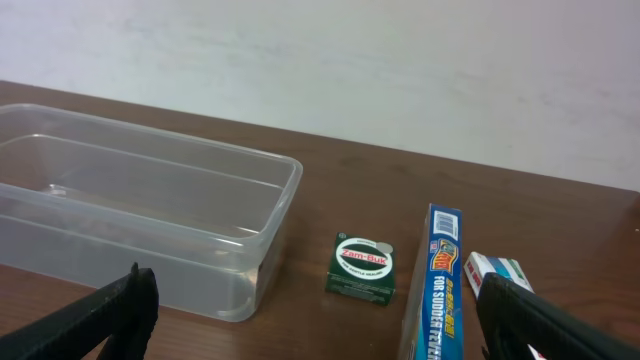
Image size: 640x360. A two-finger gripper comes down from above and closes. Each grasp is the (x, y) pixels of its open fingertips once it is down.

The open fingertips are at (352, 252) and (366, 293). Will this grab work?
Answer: No

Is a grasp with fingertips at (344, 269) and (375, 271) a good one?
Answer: No

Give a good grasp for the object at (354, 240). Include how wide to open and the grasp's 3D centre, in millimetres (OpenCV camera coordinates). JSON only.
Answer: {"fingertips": [[319, 261], [400, 283]], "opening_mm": 82, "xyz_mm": [42, 94, 324]}

